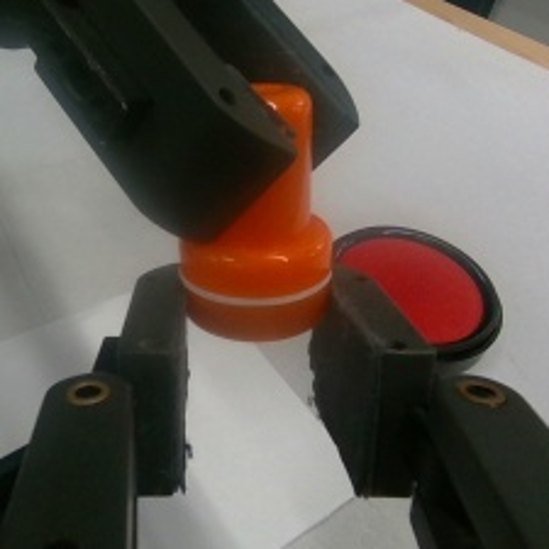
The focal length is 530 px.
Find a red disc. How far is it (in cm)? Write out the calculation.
Position in the image: (425, 281)
Edge pixels: (374, 239), (475, 331)
Size in the image = sqrt((475 - 374)^2 + (331 - 239)^2) = 137 px
Physical size: about 5.3 cm
Distance = focal length * physical size / size in the image = 530 * 5.3 / 137 = 20.5 cm
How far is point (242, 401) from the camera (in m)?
0.177
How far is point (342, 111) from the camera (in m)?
0.088
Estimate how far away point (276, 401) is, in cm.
17.7
